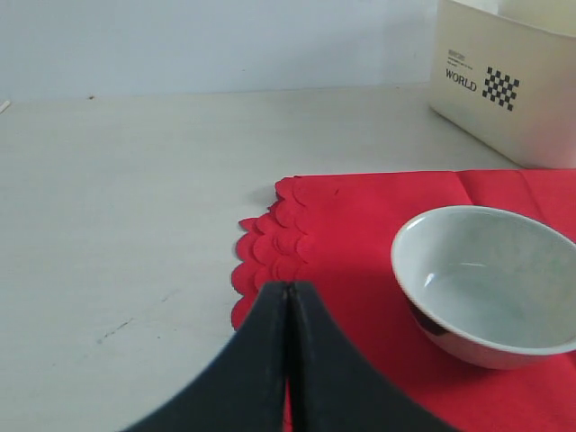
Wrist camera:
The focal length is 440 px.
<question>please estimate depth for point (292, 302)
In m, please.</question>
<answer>Around 0.101 m.</answer>
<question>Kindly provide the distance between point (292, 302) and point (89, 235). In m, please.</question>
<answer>Around 0.359 m, point to point.</answer>
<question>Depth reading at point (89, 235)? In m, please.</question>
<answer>Maybe 0.411 m.</answer>
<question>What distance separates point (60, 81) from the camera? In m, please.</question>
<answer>It's roughly 0.642 m from the lens.</answer>
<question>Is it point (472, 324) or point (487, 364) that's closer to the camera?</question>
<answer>Point (487, 364), by the look of it.</answer>
